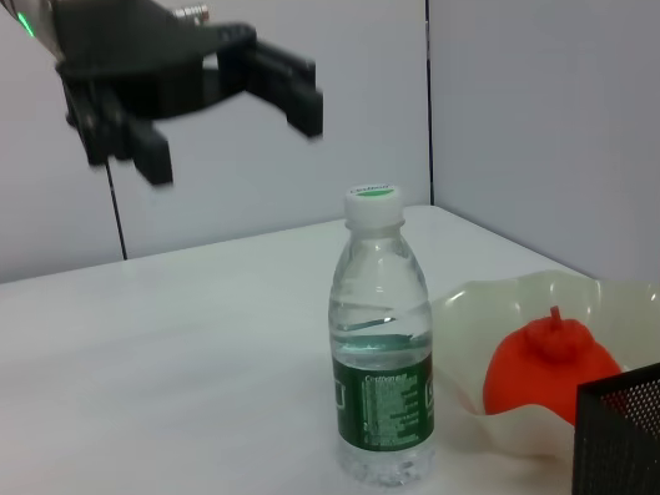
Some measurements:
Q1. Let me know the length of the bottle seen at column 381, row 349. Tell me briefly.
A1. around 17.6 centimeters

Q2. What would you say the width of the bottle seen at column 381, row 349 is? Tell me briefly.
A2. 5.8 centimeters, roughly.

